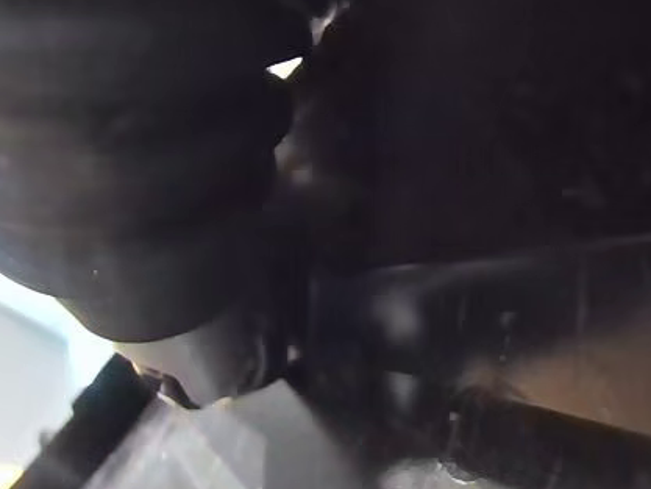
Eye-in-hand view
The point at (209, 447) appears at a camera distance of 11.2 centimeters.
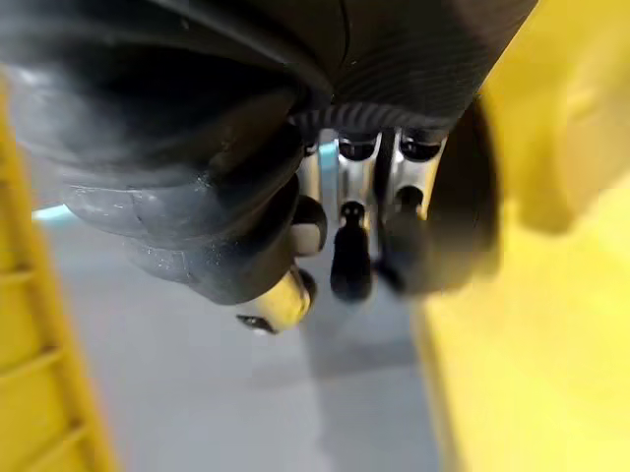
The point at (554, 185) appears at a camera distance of 11.9 centimeters.
